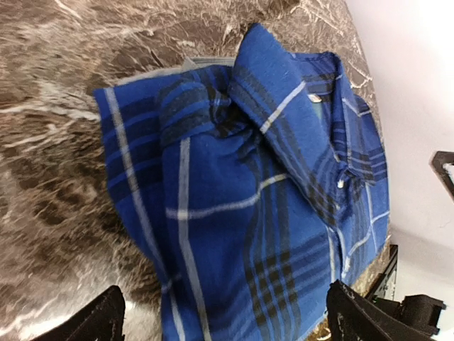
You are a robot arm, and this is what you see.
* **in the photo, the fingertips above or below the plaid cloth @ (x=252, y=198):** below
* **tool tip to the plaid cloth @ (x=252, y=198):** 0.05m
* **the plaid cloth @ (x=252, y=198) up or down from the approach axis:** up
